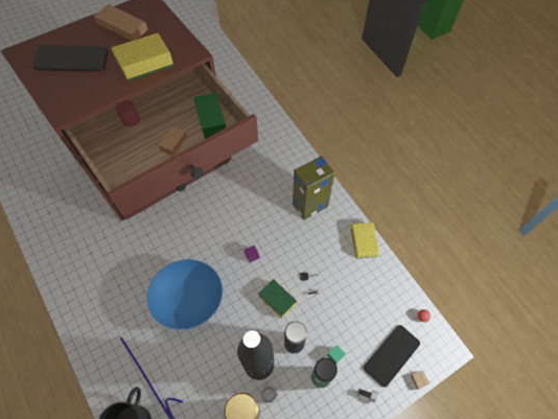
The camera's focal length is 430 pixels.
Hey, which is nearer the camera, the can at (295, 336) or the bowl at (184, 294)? can
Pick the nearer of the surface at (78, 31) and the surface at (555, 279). surface at (78, 31)
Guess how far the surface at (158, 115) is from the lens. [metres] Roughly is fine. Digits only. 1.07
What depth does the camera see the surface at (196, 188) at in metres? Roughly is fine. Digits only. 1.33
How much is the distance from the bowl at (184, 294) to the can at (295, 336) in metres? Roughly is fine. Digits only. 0.35
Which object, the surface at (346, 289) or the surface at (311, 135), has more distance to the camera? surface at (311, 135)
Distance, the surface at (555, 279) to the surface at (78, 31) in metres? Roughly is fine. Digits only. 2.21
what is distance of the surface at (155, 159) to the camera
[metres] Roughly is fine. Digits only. 1.01
